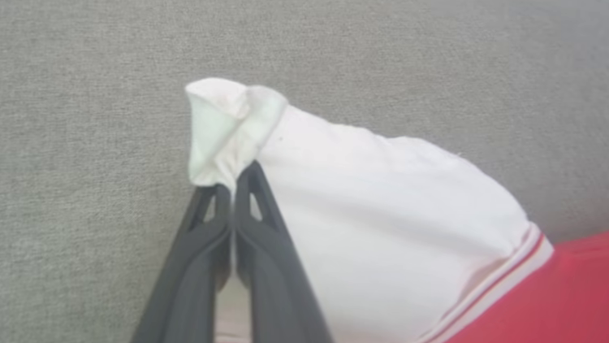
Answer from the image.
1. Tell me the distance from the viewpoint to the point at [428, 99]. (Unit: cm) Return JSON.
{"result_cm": 29.9}
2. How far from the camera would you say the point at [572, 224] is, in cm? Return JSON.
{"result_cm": 28.8}
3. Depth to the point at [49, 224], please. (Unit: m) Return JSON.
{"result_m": 0.182}
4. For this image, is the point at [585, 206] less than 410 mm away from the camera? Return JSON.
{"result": true}
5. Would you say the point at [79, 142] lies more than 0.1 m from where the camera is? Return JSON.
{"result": true}
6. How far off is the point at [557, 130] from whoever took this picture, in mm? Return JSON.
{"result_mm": 327}
